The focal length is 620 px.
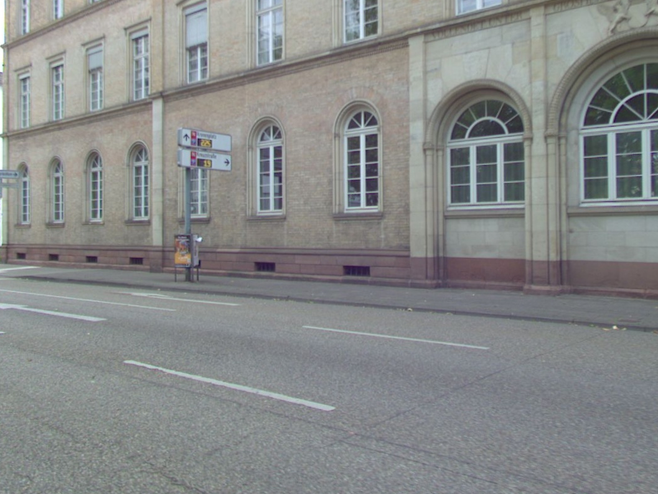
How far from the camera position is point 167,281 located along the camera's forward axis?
18419mm

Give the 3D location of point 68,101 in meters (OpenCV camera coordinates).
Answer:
(-10.73, -5.80, 25.09)

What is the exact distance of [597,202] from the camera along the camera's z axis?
12551 millimetres

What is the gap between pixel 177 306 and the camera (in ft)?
40.2

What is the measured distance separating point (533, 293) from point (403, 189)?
3.82m

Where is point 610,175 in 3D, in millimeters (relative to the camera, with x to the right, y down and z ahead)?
(5550, -1368, 12350)

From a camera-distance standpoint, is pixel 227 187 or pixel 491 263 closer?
pixel 491 263

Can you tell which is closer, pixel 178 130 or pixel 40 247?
pixel 178 130

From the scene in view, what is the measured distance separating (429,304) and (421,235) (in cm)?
284

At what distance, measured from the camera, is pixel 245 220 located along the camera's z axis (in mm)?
18192

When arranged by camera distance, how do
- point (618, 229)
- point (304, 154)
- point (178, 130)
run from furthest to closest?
point (178, 130), point (304, 154), point (618, 229)

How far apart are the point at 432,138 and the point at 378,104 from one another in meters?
1.78

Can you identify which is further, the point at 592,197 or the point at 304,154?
the point at 304,154

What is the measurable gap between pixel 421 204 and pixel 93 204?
15624 millimetres

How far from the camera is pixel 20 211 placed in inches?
1116

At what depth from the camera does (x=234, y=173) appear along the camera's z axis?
18364 millimetres

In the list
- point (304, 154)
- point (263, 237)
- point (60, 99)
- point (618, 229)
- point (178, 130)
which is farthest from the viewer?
point (60, 99)

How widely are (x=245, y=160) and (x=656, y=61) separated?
35.5 ft

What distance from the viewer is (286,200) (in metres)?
17.1

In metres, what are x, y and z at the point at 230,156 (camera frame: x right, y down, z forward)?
(-2.92, -2.59, 18.16)

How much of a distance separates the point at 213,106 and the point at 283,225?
4.71 metres

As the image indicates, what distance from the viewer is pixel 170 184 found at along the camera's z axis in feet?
67.1

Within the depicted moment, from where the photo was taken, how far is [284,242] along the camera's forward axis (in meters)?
17.3
